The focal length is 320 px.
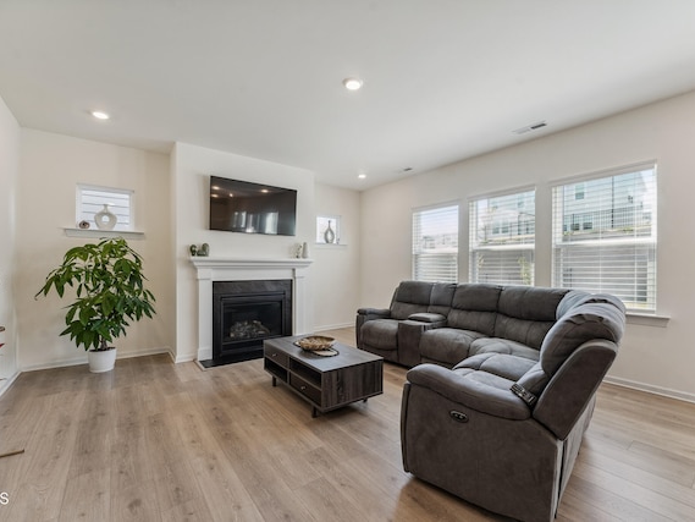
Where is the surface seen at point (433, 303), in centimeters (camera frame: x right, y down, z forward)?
(113, 56, 415)

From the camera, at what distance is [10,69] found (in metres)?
2.58

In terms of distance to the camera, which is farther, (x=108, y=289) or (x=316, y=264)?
(x=316, y=264)

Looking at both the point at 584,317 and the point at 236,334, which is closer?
the point at 584,317

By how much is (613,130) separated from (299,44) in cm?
317

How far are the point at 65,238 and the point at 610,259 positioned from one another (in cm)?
606

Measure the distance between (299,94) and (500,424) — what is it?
113 inches

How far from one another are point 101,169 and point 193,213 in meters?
1.22

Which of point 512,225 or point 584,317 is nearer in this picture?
point 584,317

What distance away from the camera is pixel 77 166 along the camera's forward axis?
3.97 m

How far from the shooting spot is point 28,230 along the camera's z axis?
3.73 meters

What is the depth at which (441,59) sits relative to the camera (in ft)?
7.62

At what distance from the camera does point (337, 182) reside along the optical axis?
5.85m

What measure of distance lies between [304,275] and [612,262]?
12.5 feet

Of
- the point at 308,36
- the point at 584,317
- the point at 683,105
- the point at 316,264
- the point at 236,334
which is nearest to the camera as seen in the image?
the point at 584,317

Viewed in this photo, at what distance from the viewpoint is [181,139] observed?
3953 mm

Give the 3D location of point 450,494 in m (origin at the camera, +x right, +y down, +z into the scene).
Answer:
(0.54, 1.22, 1.66)

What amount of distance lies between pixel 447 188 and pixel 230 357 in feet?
12.6

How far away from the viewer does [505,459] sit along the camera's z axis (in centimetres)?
142

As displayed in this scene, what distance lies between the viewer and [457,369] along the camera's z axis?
94.2 inches

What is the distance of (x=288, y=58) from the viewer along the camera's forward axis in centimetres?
236

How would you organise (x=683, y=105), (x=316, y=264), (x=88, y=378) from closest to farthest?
(x=683, y=105)
(x=88, y=378)
(x=316, y=264)

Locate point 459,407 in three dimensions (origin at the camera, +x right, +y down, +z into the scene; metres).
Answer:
(0.56, 0.73, 1.57)
